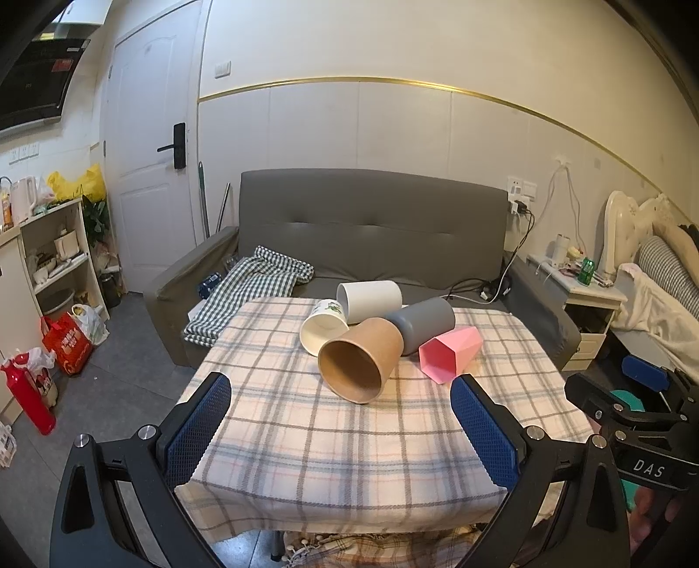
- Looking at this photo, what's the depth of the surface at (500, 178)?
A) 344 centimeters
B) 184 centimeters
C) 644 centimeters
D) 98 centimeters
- D
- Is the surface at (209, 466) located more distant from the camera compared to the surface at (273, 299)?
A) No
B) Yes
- A
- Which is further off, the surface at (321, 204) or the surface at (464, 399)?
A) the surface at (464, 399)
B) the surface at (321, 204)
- B
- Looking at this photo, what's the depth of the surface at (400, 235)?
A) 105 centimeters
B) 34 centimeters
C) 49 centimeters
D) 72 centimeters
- A
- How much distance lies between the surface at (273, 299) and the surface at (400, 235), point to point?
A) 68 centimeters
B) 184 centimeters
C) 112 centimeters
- A
